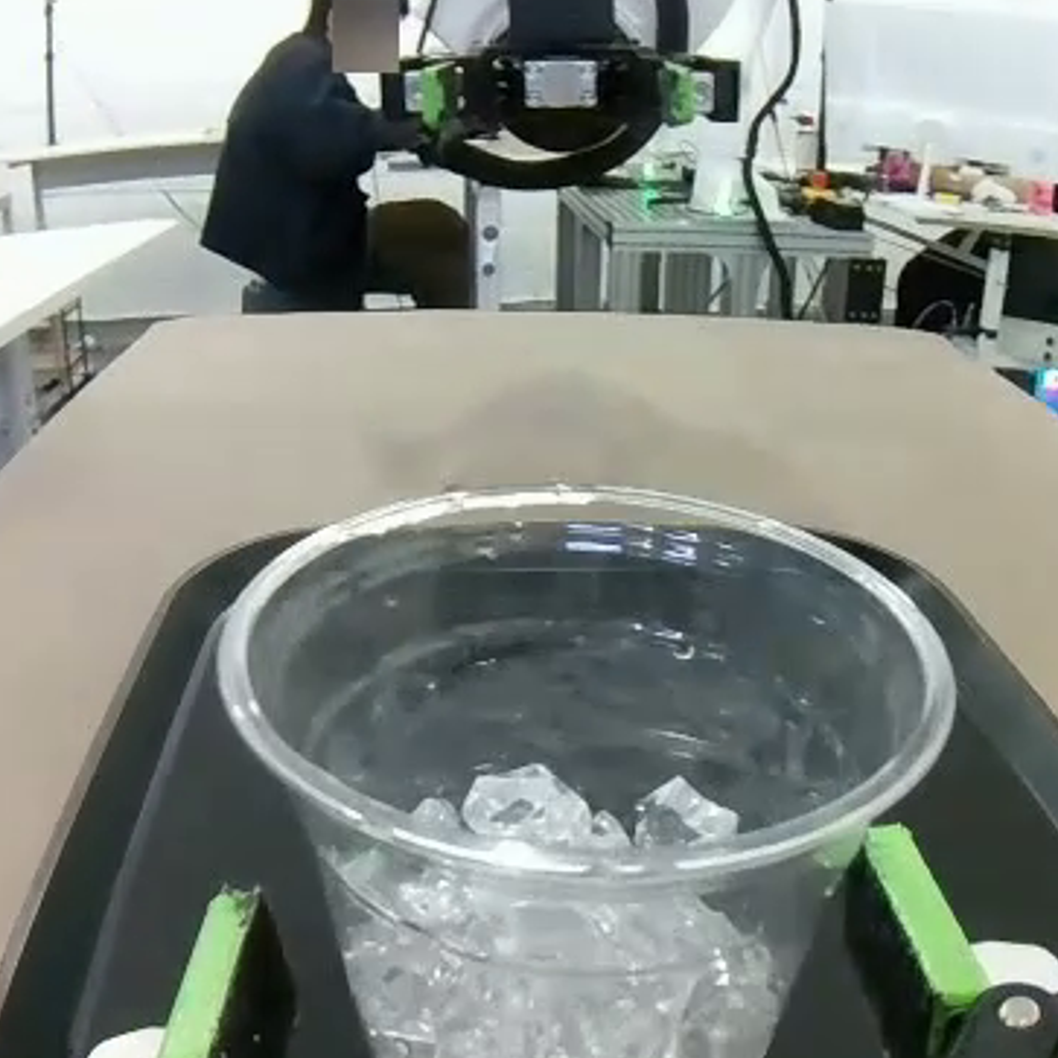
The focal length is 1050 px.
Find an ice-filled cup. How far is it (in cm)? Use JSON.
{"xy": [587, 733], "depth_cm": 17.5}
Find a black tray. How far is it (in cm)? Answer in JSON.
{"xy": [1036, 849], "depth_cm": 25.7}
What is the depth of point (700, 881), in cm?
10.5
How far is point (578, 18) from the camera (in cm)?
44.2
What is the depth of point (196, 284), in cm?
374.5
